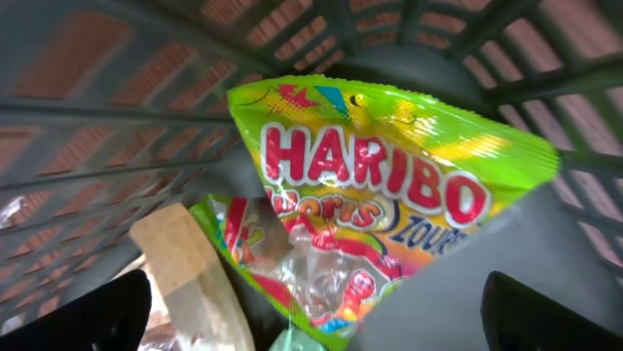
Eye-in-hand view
The in-plane displacement between the gripper axis and the colourful packet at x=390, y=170 amounts to 1.3 inches to the right and 0.6 inches up.
The colourful packet lies ahead of the gripper tips, along the gripper axis, by 1.9 inches.
